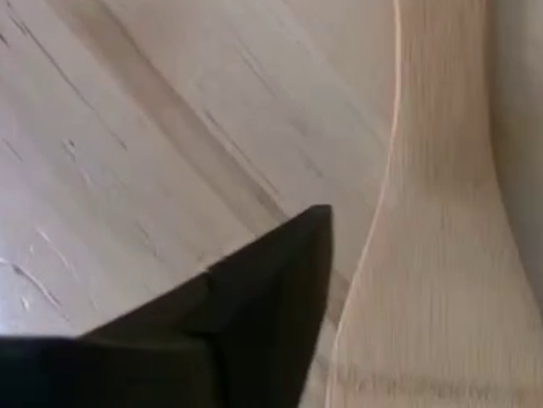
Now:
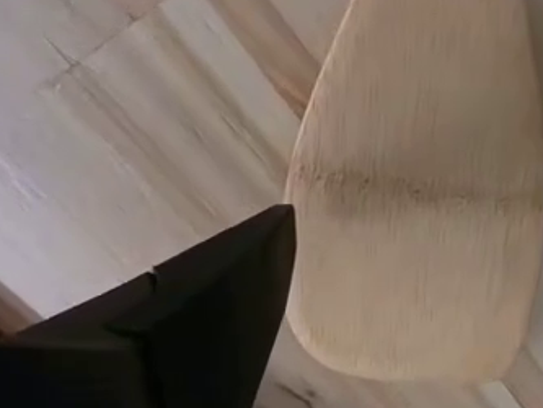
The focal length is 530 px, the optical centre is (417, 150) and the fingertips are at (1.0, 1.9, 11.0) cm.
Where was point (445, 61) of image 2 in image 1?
[447, 280]
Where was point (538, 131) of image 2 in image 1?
[540, 326]
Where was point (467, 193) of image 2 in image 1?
[484, 388]
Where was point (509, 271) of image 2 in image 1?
out of view
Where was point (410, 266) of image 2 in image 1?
out of view
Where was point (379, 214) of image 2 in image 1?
out of view
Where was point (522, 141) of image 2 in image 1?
[527, 335]
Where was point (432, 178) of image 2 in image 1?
[452, 378]
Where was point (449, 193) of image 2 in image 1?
[468, 389]
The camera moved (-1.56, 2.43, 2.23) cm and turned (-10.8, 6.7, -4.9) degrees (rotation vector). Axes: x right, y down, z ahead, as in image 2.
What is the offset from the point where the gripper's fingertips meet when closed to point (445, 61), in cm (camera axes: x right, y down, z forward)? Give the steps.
Match in image 1: (447, 280)
Lens distortion: small
With the camera's turn undone = (447, 280) rotated by (10.8, -6.7, 4.9) degrees = (378, 177)
Shift in y = 177 - 61 = 116 px
Pixels from centre = 177 - 150 = 27 px
Depth = (focal length * move down - pixels from centre * move ahead) / shift = (530 * 2.43 - 27 * 2.23) / 116 = (1287.9 - 60.21) / 116 = 1227.69 / 116 = 10.6 cm
Right of the camera = (x - centre x) * depth / focal length = (445 - 417) * 10.6 / 530 = 0.6 cm
Down from the camera = (y - centre y) * depth / focal length = (61 - 150) * 10.6 / 530 = -1.8 cm
Offset = (right, down, depth) - fingertips = (0.6, -1.8, 10.6) - (1.0, 1.9, 11.0) = (-0.4, -3.7, -0.4) cm
Between the fingers? no
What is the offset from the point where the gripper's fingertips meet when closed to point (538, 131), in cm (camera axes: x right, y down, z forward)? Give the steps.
Match in image 1: (540, 326)
Lens distortion: small
With the camera's turn undone = (540, 326) rotated by (10.8, -6.7, 4.9) degrees = (462, 225)
Shift in y = 225 - 131 = 94 px
Pixels from centre = 225 - 150 = 75 px
Depth = (focal length * move down - pixels from centre * move ahead) / shift = (530 * 2.43 - 75 * 2.23) / 94 = (1287.9 - 167.25) / 94 = 1120.65 / 94 = 11.9 cm
Right of the camera = (x - centre x) * depth / focal length = (538 - 417) * 11.9 / 530 = 2.7 cm
Down from the camera = (y - centre y) * depth / focal length = (131 - 150) * 11.9 / 530 = -0.4 cm
Offset = (right, down, depth) - fingertips = (2.7, -0.4, 11.9) - (1.0, 1.9, 11.0) = (1.7, -2.3, 0.9) cm
Between the fingers? no
